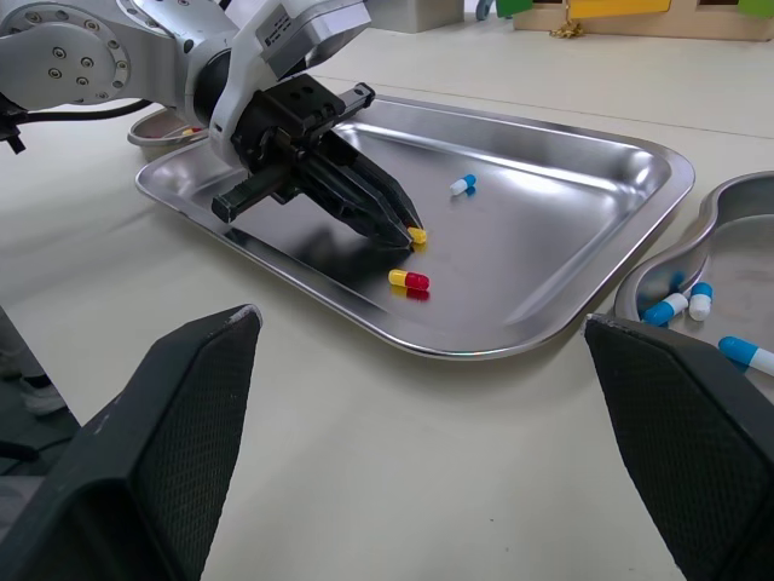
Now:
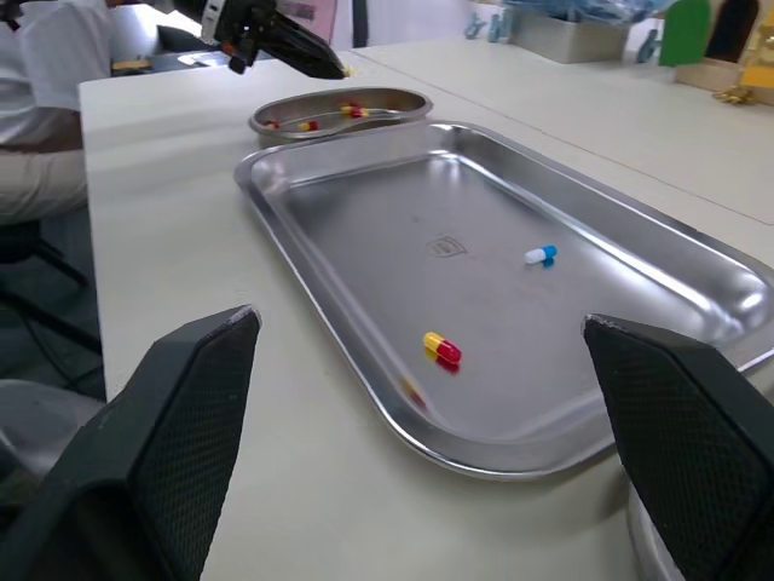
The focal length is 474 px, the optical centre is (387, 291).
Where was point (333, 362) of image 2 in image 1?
[311, 322]
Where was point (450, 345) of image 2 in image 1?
[416, 275]
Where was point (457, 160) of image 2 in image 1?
[354, 129]
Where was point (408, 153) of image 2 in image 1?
hidden
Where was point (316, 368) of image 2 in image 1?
[296, 332]
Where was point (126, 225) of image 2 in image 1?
[27, 268]
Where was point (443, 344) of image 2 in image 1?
[409, 276]
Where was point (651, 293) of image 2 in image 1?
[565, 192]
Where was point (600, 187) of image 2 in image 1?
[493, 116]
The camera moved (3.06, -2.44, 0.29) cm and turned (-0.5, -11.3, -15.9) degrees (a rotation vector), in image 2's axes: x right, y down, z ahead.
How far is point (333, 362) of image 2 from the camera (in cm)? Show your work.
In image 1: (311, 322)
Lens distortion: small
Without the rotation = (311, 322) rotated by (0.5, 11.3, 15.9) degrees = (399, 309)
Shift in x = 399 - 333 = 66 px
Pixels from centre = 399 - 387 = 12 px
Depth = (focal length · move right - pixels from centre · move ahead) / shift = (474 · 3.06 - 12 · 0.29) / 66 = (1450.44 - 3.48) / 66 = 1446.96 / 66 = 21.9 cm
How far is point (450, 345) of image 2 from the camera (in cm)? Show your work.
In image 1: (416, 275)
Lens distortion: small
Without the rotation = (416, 275) rotated by (0.5, 11.3, 15.9) degrees = (515, 292)
Shift in x = 515 - 450 = 65 px
Pixels from centre = 515 - 387 = 128 px
Depth = (focal length · move right - pixels from centre · move ahead) / shift = (474 · 3.06 - 128 · 0.29) / 65 = (1450.44 - 37.12) / 65 = 1413.32 / 65 = 21.7 cm
